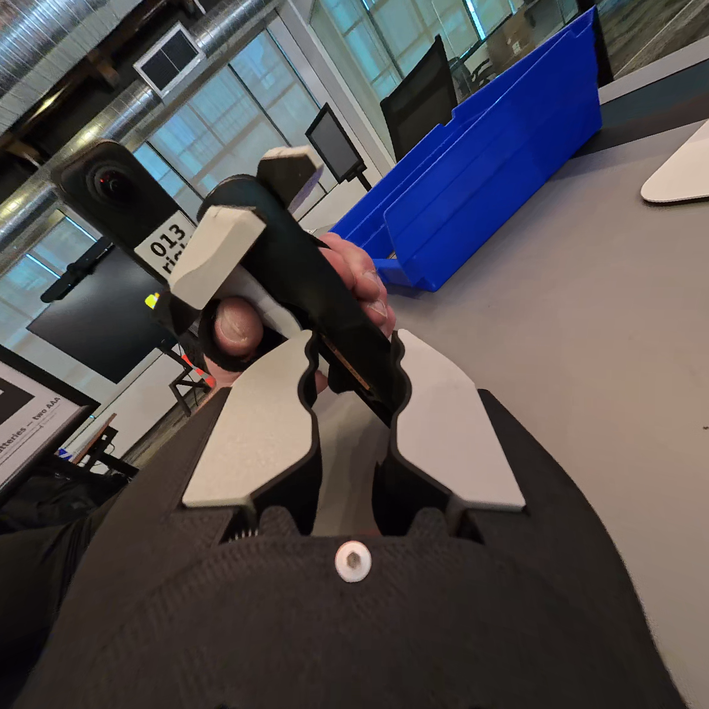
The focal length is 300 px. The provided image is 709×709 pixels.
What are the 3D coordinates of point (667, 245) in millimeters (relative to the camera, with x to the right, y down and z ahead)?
(188, -66, 179)

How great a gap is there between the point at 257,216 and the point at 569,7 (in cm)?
684.3

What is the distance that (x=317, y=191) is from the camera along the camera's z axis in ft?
15.78

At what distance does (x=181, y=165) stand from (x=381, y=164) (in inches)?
114.92

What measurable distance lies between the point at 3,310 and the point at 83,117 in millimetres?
2618

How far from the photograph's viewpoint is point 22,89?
2.15 meters

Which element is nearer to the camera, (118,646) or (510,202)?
(118,646)

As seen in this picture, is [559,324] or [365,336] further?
[559,324]

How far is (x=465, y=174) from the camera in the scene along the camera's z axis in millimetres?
285

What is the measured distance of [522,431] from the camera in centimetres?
7.9

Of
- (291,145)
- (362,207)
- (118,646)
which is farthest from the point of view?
(291,145)

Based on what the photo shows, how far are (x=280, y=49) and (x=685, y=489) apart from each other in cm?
605.4

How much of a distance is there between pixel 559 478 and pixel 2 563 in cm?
40.5

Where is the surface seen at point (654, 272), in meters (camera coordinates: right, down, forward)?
(0.173, -0.047, 0.172)

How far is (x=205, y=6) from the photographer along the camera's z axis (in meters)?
3.40

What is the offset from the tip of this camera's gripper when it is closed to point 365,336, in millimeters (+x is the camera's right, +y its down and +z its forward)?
(5, 1, -19)

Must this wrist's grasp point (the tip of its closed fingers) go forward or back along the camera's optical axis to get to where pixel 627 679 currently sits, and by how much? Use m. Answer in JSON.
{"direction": "back", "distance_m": 0.103}

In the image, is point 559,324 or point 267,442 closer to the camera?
point 267,442

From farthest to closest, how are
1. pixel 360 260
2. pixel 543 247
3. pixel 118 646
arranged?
1. pixel 543 247
2. pixel 360 260
3. pixel 118 646

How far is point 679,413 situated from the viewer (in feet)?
0.40

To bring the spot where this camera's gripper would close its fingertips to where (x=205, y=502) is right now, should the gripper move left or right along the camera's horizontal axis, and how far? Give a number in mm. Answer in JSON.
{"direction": "left", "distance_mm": 31}

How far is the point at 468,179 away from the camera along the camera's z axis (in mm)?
289

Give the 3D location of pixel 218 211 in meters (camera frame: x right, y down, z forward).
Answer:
(-0.040, -0.043, 0.088)

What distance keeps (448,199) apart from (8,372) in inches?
31.50

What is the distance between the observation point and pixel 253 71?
416.9 centimetres

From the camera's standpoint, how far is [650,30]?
2.54 metres

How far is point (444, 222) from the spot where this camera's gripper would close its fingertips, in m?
0.21
